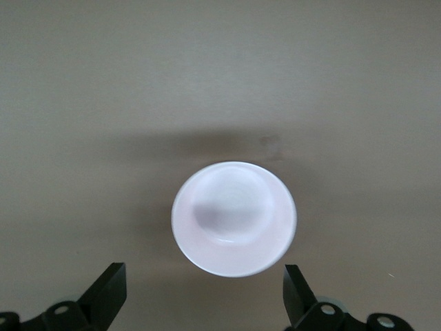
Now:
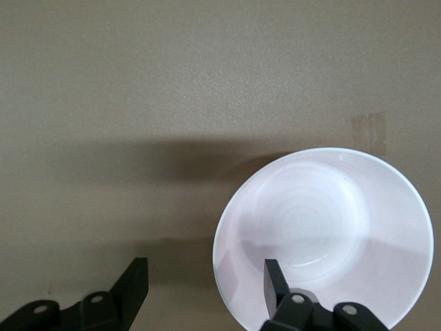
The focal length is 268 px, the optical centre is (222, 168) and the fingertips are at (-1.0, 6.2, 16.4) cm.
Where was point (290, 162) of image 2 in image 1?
[224, 166]
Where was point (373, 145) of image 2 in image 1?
[273, 154]
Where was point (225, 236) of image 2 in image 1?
[181, 207]
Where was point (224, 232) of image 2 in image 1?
[180, 205]
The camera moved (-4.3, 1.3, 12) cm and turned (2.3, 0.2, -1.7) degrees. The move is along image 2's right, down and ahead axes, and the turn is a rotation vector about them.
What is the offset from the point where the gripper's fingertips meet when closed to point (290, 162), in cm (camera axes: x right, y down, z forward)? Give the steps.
Match in image 1: (224, 166)
Lens distortion: small
With the camera's turn undone = (224, 166) rotated by (-2.3, -0.2, 1.7) degrees = (223, 177)
Disparity in x = 223 - 290 = -67 px
Pixels from centre = 223 - 222 = 1 px
Depth = (focal length · move right - pixels from centre · move ahead) / disparity = (268 · (-4.3) - 1 · 12) / (-67) = (-1152.4 - 12) / (-67) = -1164.4 / (-67) = 17.4 cm
Right of the camera = (x - centre x) · depth / focal length = (290 - 222) · 17.4 / 268 = 4.4 cm
Down from the camera = (y - centre y) · depth / focal length = (162 - 168) · 17.4 / 268 = -0.4 cm
Offset = (right, down, depth) - fingertips = (4.4, -0.4, 17.4) - (-1.0, 6.2, 16.4) = (5.4, -6.6, 1.0) cm
Would closing now pinch that exact spot? no
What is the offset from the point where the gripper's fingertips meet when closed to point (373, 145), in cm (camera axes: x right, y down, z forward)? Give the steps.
Match in image 1: (273, 154)
Lens distortion: small
With the camera's turn undone = (273, 154) rotated by (-2.3, -0.2, 1.7) degrees = (272, 166)
Disparity in x = 272 - 373 = -101 px
Pixels from centre = 272 - 222 = 50 px
Depth = (focal length · move right - pixels from centre · move ahead) / disparity = (268 · (-4.3) - 50 · 12) / (-101) = (-1152.4 - 600) / (-101) = -1752.4 / (-101) = 17.4 cm
Right of the camera ≈ 10.0 cm
Down from the camera ≈ -1.5 cm
Offset = (right, down, depth) - fingertips = (10.0, -1.5, 17.4) - (-1.0, 6.2, 16.4) = (11.0, -7.7, 1.0) cm
Would closing now pinch that exact spot? no
